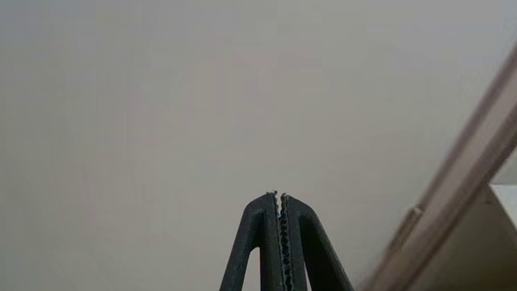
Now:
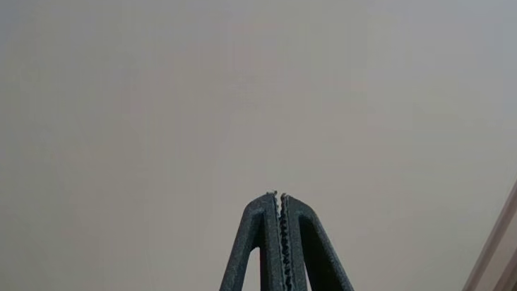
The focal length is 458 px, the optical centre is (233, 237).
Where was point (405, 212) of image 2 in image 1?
[363, 134]
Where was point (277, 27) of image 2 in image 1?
out of view
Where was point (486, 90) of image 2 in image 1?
out of view
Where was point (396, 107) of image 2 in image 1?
[357, 20]
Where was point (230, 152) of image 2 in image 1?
[163, 81]
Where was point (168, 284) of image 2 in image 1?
[111, 219]
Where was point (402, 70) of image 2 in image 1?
out of view
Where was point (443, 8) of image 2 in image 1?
out of view
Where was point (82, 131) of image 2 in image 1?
out of view
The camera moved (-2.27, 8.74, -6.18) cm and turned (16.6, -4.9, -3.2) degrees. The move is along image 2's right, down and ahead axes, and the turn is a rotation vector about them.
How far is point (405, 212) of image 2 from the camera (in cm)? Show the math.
Match in image 1: (363, 134)
Lens distortion: small
Corrected for the turn = (363, 134) rotated by (-16.6, 4.9, 3.2) degrees = (405, 276)
Parallax in y = 276 - 212 = 64 px
Pixels from centre = 276 - 237 = 39 px
Depth = (focal length * move down - pixels from centre * move ahead) / parallax = (458 * 8.74 - 39 * (-6.18)) / 64 = (4002.92 - (-241.02)) / 64 = 4243.94 / 64 = 66.3 cm
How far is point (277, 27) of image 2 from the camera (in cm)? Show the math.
Match in image 1: out of view, so can't triangulate
Depth by eye ≈ 51.0 cm
